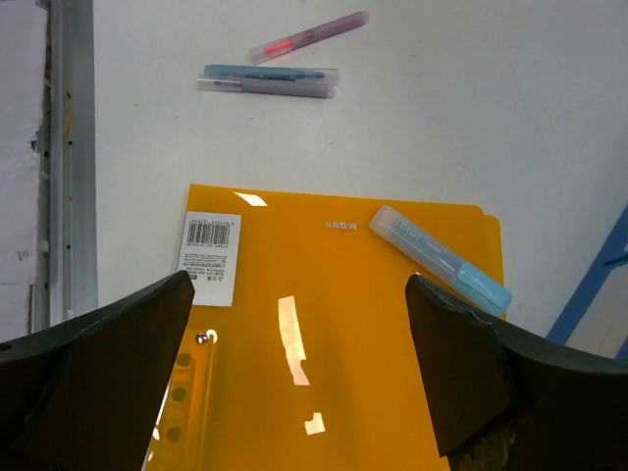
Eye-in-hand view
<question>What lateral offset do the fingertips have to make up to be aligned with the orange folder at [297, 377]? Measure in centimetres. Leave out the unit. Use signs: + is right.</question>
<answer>-0.5</answer>
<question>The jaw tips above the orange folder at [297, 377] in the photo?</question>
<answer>yes</answer>
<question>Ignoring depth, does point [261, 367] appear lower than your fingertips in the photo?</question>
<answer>yes</answer>
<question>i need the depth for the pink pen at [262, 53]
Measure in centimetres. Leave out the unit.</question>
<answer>35.1</answer>
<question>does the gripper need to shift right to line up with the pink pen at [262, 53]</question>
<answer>no</answer>
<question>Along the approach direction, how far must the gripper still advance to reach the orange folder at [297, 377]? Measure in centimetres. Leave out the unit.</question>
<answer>1.3</answer>
